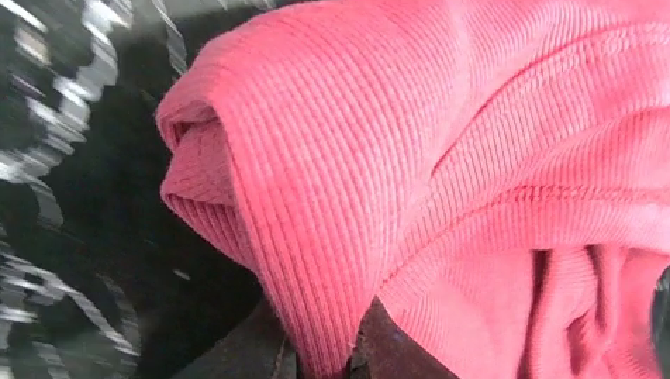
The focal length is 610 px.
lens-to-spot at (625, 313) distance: 220 mm.
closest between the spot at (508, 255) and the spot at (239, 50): The spot at (239, 50).
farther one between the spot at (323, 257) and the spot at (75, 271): The spot at (75, 271).
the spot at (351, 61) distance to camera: 106 mm.
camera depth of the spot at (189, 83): 107 mm.
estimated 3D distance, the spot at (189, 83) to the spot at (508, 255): 115 mm.
